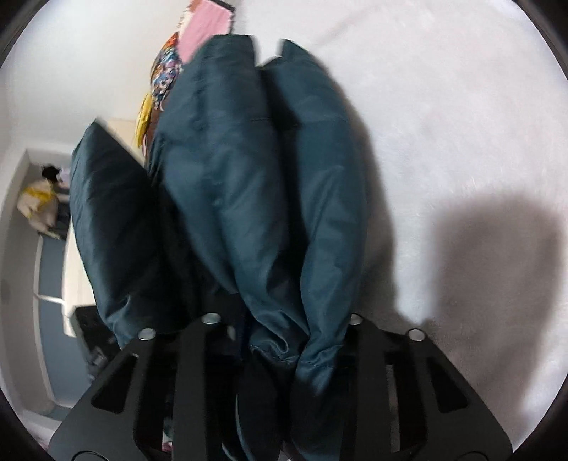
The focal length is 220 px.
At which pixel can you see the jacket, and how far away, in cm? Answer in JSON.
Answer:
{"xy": [256, 184], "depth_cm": 8.8}

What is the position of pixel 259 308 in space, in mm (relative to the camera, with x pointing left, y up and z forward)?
(8, -33, 82)

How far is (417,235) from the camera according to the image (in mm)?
85

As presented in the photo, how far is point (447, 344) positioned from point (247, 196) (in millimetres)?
115

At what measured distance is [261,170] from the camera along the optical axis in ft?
0.297

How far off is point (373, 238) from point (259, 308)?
0.213ft

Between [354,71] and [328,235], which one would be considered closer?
[328,235]

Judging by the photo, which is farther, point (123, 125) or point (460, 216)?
point (123, 125)

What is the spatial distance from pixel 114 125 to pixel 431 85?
6.767 feet

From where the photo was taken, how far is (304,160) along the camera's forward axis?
0.100 m

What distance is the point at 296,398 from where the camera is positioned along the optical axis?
0.066 metres

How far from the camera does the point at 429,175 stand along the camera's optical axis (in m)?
0.079

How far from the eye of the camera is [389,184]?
3.79 inches

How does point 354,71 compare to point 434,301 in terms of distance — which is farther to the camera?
point 354,71

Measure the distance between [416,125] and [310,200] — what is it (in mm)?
67

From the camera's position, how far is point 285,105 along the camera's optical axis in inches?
4.48

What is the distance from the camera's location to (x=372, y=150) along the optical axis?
0.339ft

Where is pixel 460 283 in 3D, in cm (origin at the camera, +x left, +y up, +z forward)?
(-7.8, -2.5, 6.7)
